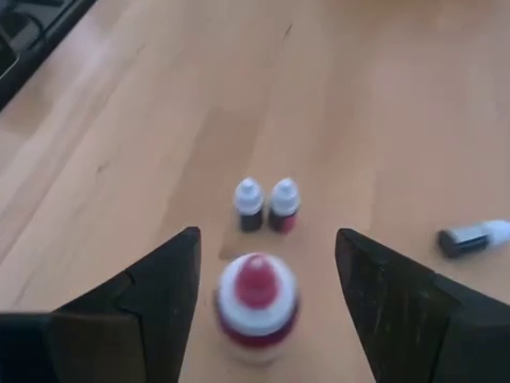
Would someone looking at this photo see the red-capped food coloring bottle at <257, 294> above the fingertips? no
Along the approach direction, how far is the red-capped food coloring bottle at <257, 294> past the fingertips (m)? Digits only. 0.021
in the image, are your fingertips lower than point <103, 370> no
